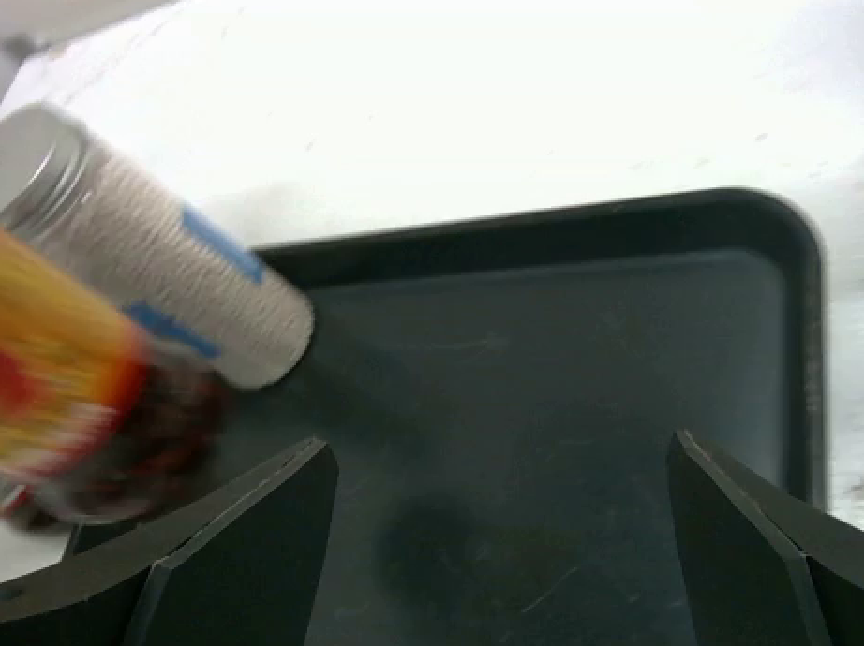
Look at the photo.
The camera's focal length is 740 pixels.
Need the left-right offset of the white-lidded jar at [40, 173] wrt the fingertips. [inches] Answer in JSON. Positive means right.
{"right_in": -6.5}
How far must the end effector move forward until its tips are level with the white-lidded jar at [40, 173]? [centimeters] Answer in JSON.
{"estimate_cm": 13.7}
